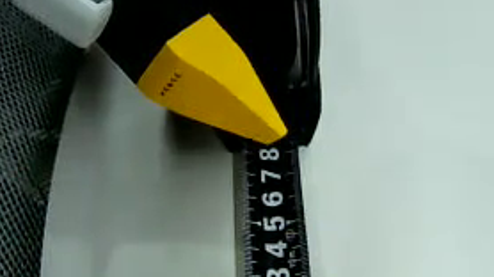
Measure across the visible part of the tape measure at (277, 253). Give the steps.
True span ≈ 2.2 cm
Edges: (242, 255), (308, 252)
Span in the image = √((308 − 242)² + (255 − 252)²) = 66 px
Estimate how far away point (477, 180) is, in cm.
15.2
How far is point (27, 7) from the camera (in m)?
0.085
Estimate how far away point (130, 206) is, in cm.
15.3
